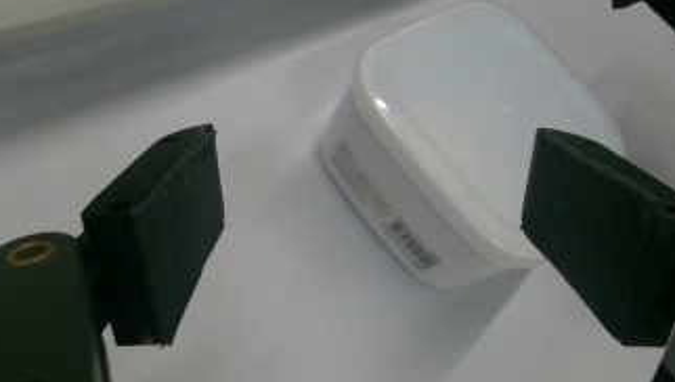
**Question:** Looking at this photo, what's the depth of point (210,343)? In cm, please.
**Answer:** Approximately 18 centimetres

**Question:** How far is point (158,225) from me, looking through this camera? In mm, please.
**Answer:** Approximately 78 millimetres

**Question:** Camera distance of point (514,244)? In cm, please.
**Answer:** Approximately 17 centimetres

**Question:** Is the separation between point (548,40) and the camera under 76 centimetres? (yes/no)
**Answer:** Yes

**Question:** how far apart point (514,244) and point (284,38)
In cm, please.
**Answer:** Approximately 17 centimetres

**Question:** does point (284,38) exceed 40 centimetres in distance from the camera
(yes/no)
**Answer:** No

